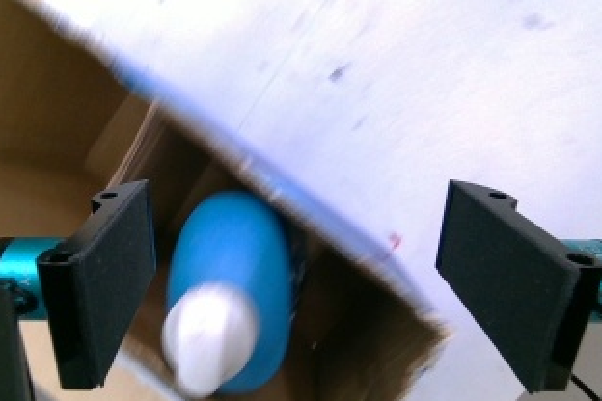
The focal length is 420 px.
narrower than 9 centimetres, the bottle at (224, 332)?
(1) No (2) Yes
(2)

